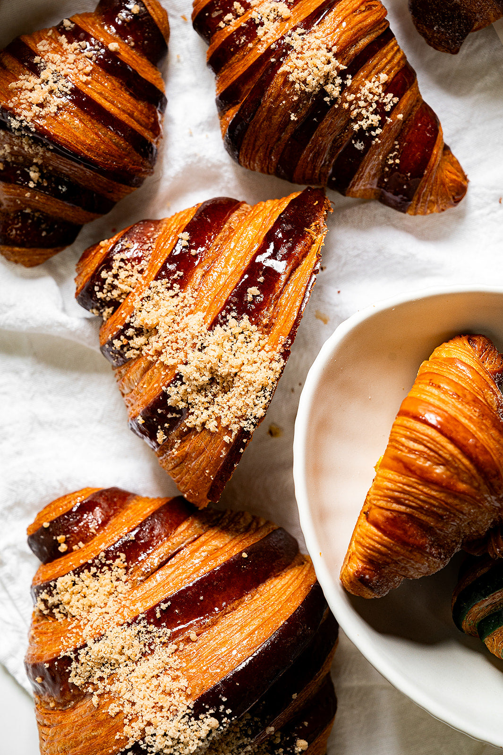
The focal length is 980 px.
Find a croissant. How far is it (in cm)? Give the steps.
Location: (203, 324)
Endpoints: (165, 467), (237, 202)
Apparent size = √((237 − 165)² + (467 − 202)²) = 275 px
Actual size ≈ 8.5 cm
Depth = focal length × actual size / apparent size = 980 × 8.5 / 275 = 30.3 cm
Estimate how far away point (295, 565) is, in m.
0.313
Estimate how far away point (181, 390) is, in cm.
30.0
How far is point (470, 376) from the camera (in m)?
0.274
